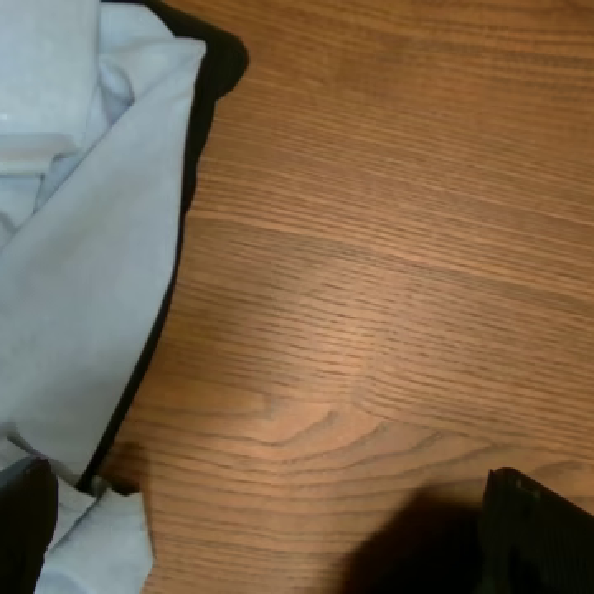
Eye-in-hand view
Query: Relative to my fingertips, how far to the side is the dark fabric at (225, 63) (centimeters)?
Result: left: 2.5
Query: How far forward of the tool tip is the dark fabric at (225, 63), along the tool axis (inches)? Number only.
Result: 9.2
